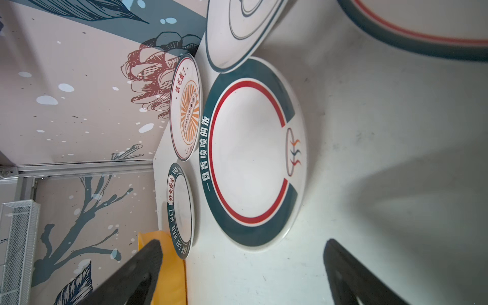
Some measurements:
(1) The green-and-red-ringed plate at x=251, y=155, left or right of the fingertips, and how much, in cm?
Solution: 1.1 centimeters right
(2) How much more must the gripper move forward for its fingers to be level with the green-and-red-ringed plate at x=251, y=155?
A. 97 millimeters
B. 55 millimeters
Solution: A
